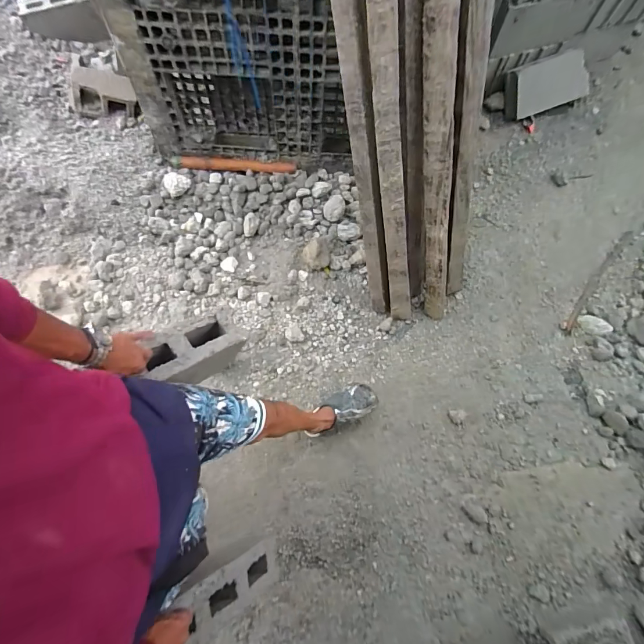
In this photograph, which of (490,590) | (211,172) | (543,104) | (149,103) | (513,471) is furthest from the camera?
(543,104)

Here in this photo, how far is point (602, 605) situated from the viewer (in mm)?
1003

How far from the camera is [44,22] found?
191.5 centimetres

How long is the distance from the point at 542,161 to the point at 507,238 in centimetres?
52.2

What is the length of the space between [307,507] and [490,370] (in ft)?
2.648

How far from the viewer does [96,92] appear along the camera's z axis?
172.1cm

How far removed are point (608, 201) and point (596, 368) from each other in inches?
34.55

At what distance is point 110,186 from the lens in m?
1.508

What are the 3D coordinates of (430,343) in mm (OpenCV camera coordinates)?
(412, 83, 1352)

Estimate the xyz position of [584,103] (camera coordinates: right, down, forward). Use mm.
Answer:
(1365, -1135, 1847)

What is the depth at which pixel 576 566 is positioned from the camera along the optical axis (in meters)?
1.066

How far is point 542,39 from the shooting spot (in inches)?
65.49

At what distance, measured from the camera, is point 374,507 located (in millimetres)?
1103

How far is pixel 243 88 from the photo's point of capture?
1.442m

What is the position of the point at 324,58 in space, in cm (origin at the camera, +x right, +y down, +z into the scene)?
(0.9, -89.2, 119.8)

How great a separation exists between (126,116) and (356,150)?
136.7 cm

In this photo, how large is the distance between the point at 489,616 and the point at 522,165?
5.956 feet

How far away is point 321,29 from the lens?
3.708 ft

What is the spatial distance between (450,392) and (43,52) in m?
2.635

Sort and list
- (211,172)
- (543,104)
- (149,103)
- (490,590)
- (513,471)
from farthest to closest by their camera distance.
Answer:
(543,104)
(211,172)
(149,103)
(513,471)
(490,590)

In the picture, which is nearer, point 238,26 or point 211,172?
point 238,26

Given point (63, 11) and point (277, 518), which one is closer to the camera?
point (277, 518)

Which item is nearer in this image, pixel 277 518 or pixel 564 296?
pixel 277 518
